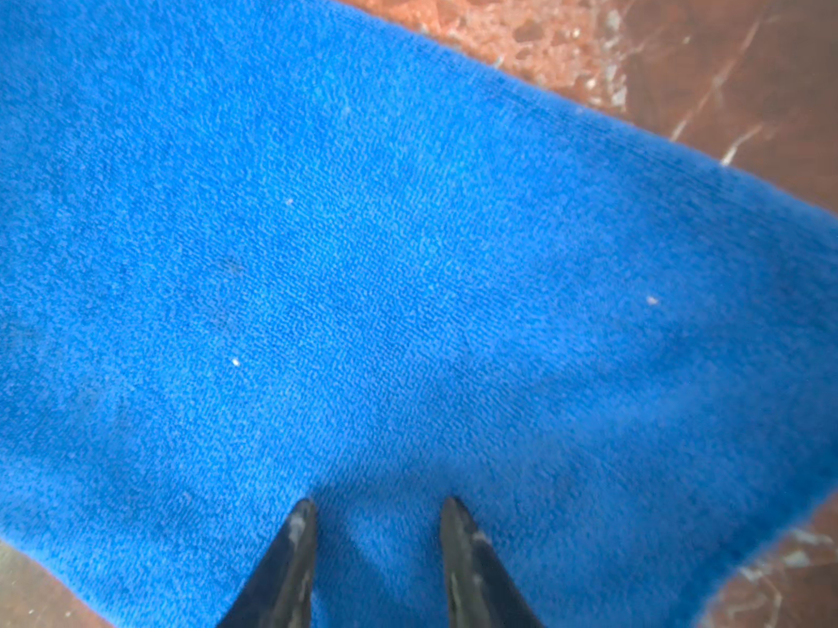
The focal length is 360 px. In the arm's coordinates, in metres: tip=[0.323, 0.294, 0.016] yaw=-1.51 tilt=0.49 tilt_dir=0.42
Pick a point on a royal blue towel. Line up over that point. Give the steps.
Royal blue towel: pixel (265, 262)
Spot straight below the gripper: (370, 514)
Gap right in the image ~ -0.030 m
Gap up in the image ~ 0.063 m
Image right, in the arm's axes = (cos(yaw), sin(yaw)) = (cos(-1.51), sin(-1.51)) = (0.061, -0.998)
Image up, in the arm's axes = (-sin(yaw), cos(yaw)) = (0.998, 0.061)
Move = gap right * image right + gap up * image up = -0.030 * (0.061, -0.998) + 0.063 * (0.998, 0.061) = (0.061, 0.034) m
New position = tip + move = (0.323, 0.294) + (0.061, 0.034) = (0.384, 0.328) m
Distance to move = sqrt(0.061**2 + 0.034**2) = 0.070 m
Lined up before moving (within 0.02 m)? 0.070 >= 0.02, so no
